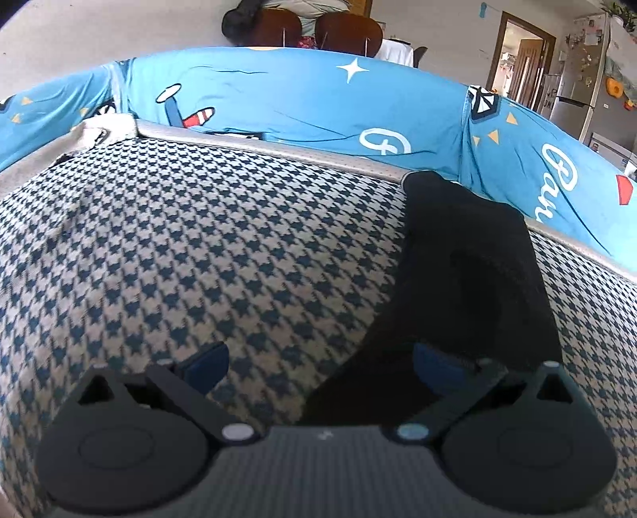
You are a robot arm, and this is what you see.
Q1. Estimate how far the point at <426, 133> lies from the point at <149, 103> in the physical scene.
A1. The distance is about 52.5 cm.

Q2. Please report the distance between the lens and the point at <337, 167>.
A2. About 40.3 cm from the camera.

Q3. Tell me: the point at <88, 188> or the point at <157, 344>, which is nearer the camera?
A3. The point at <157, 344>.

